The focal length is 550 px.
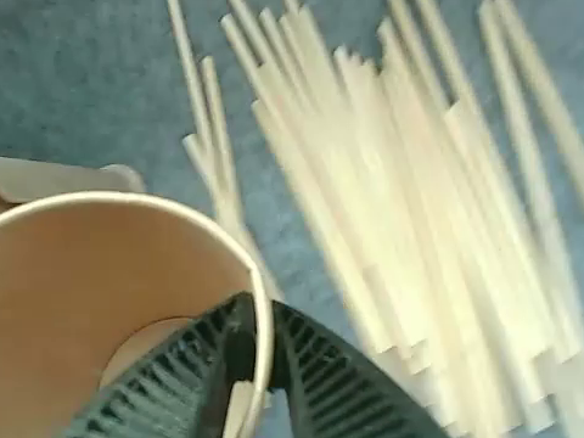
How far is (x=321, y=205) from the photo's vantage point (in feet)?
0.934

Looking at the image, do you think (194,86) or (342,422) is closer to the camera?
(342,422)

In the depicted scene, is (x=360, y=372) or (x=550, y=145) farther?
(x=550, y=145)

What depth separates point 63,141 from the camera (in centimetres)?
32.8

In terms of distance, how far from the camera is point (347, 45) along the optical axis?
0.936ft

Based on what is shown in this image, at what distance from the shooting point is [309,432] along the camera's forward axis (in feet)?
0.296

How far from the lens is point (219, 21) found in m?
0.305

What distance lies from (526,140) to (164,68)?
19.8 centimetres

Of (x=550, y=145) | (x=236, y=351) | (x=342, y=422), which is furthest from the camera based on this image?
(x=550, y=145)

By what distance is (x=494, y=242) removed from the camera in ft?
0.875

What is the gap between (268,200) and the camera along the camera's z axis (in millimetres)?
299

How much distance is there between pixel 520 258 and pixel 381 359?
3.31 inches

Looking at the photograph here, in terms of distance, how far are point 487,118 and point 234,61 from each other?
138 millimetres

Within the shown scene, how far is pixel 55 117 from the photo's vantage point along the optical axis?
12.97 inches

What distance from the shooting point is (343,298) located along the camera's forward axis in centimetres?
28.6

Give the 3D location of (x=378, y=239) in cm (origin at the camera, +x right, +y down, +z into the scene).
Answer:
(4.4, 1.0, 27.6)

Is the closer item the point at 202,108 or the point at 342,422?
the point at 342,422

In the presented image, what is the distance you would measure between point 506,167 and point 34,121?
10.62 inches

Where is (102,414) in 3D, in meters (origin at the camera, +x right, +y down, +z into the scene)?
(-0.031, 0.032, 0.090)

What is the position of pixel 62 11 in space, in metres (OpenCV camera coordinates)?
(-0.136, -0.123, 0.327)

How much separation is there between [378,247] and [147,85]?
0.528 ft

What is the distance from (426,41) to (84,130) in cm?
20.0

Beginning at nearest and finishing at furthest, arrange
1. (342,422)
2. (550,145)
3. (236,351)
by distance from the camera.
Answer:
(342,422) < (236,351) < (550,145)
